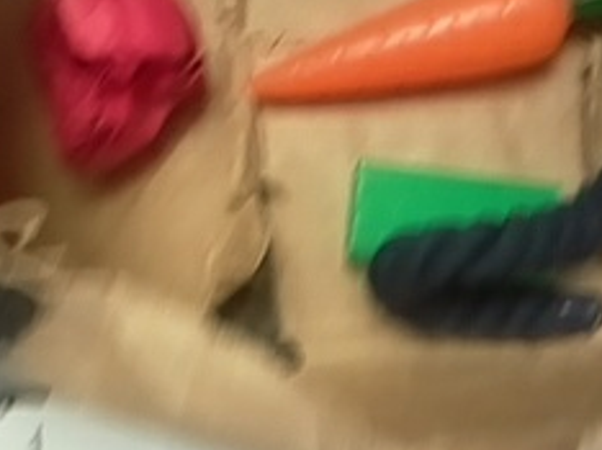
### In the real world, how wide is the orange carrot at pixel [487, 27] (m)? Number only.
0.024

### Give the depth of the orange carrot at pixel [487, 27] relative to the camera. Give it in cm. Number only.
24.9

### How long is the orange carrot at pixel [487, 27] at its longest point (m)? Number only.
0.097

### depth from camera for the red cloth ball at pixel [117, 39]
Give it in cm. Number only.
22.2

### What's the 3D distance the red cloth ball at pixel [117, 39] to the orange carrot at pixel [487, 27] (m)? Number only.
0.109

